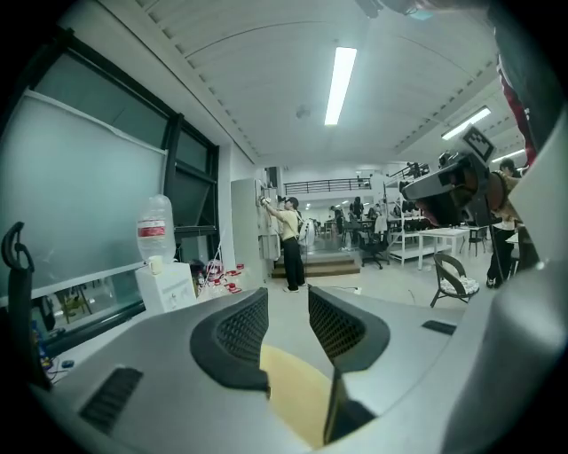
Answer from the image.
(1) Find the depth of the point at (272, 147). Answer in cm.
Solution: 281.7 cm
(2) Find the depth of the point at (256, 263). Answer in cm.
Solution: 197.7 cm
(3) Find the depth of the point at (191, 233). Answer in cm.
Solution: 149.2 cm
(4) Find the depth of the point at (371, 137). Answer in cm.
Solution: 230.6 cm
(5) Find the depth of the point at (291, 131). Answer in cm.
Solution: 226.3 cm
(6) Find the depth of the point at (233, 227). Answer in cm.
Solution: 201.3 cm
